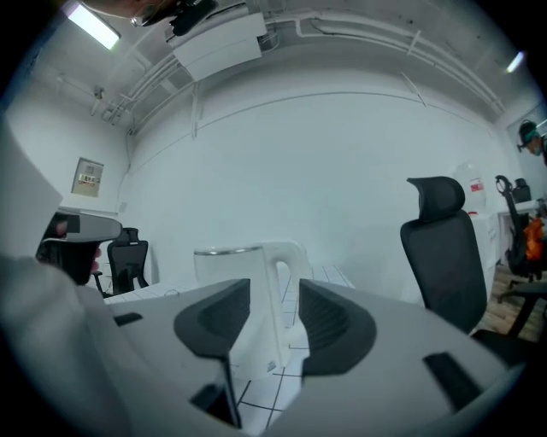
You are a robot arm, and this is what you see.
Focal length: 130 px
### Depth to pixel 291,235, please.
Its depth is about 77.8 centimetres.

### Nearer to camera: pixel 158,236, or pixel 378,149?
Pixel 378,149 sits closer.

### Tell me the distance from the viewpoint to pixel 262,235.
About 80.9 centimetres from the camera.

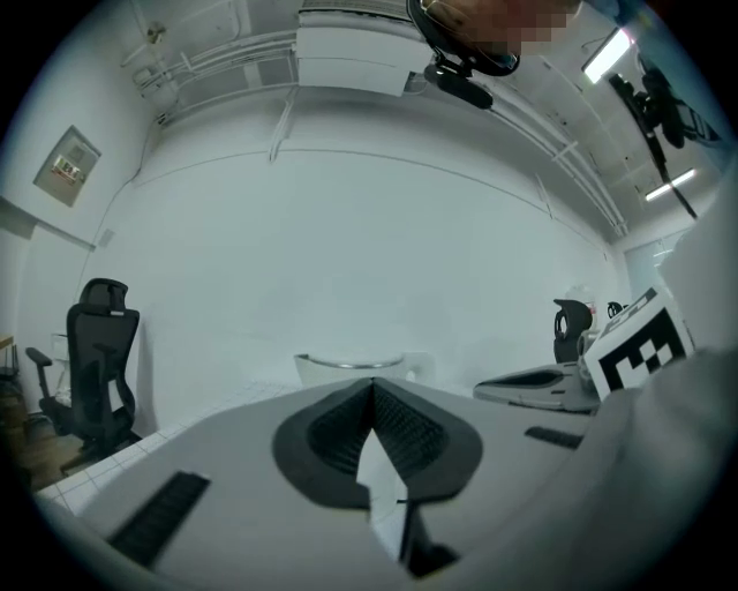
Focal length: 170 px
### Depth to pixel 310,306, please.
Its depth is about 69.7 centimetres.

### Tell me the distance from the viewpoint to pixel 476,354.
About 80.8 centimetres from the camera.

